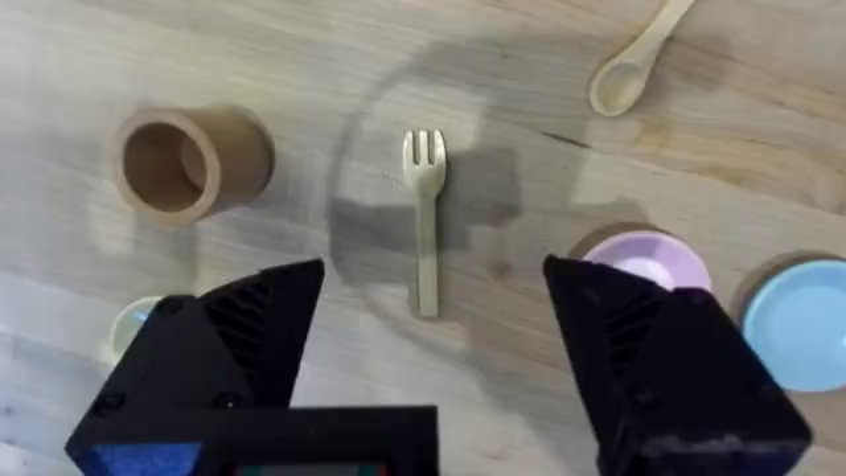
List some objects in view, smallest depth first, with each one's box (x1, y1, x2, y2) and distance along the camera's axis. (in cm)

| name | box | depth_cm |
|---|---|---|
| wooden spoon | [590, 0, 695, 116] | 26.0 |
| purple bowl | [584, 230, 711, 291] | 27.3 |
| blue plate | [743, 260, 846, 391] | 27.7 |
| brown wooden cup | [114, 107, 274, 225] | 27.7 |
| wooden fork | [403, 130, 447, 317] | 28.1 |

